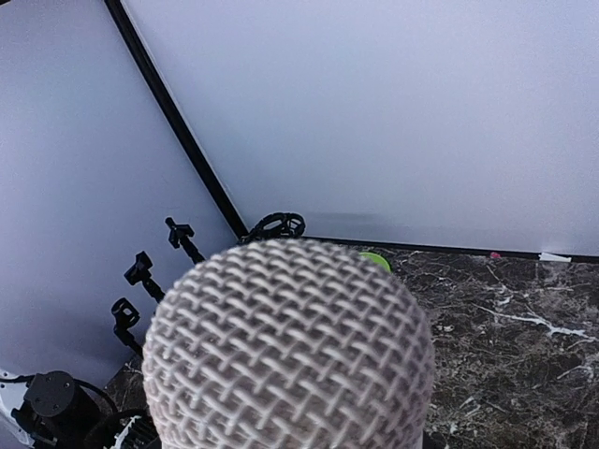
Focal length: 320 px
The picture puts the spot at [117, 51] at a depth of 26.9 inches.
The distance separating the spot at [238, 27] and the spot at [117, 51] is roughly 15.3 inches.
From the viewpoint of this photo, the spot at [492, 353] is 14.7 inches away.
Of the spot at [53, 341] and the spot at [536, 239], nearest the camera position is the spot at [536, 239].
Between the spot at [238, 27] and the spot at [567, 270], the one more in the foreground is the spot at [567, 270].
